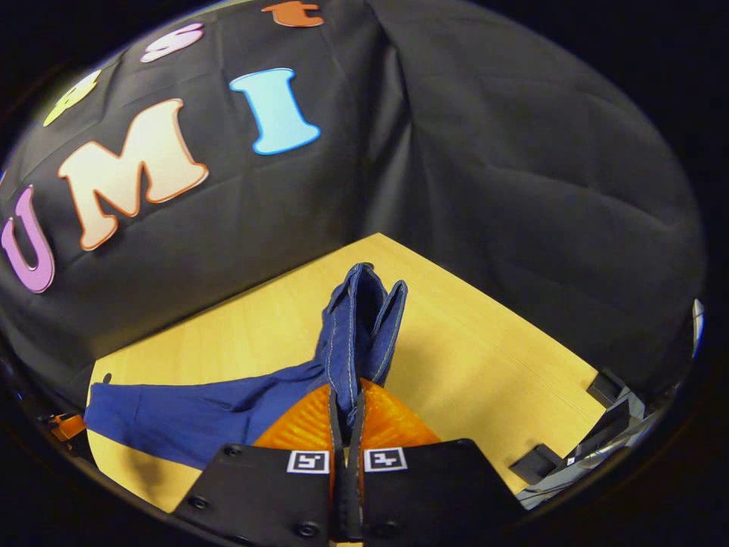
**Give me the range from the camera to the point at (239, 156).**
~13.3 inches.

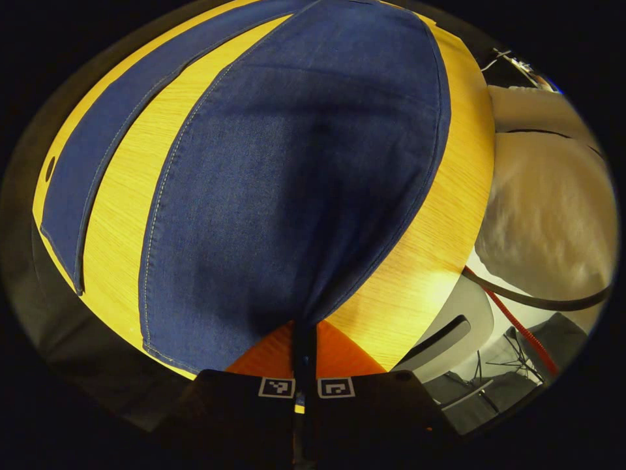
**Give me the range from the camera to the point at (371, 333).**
~4.9 inches.

